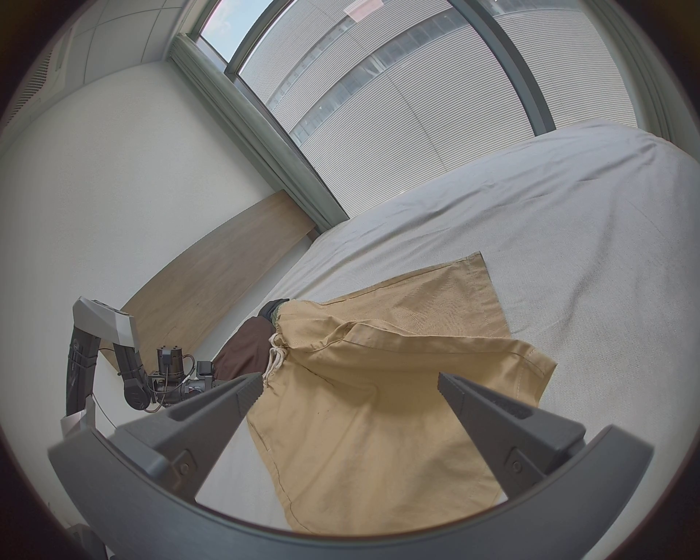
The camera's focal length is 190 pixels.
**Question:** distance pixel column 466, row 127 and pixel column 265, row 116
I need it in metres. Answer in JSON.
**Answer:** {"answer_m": 1.318}

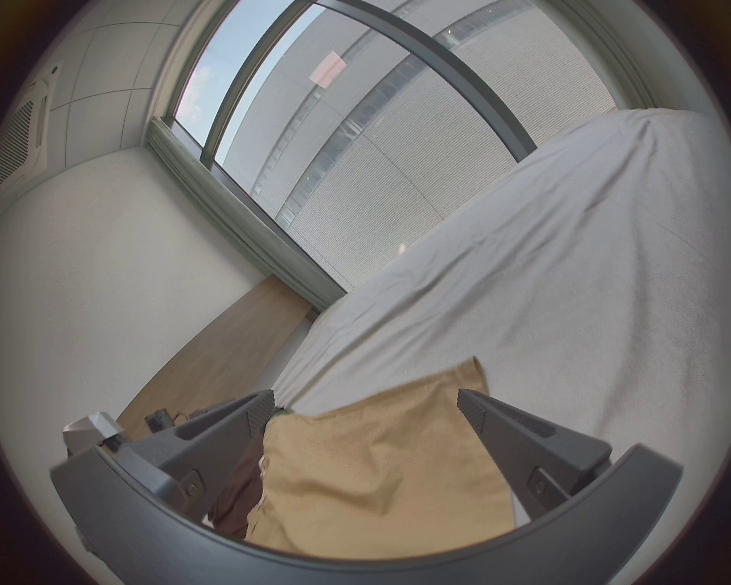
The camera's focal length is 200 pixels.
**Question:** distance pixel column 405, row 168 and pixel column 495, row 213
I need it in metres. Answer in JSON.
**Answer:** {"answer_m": 0.644}

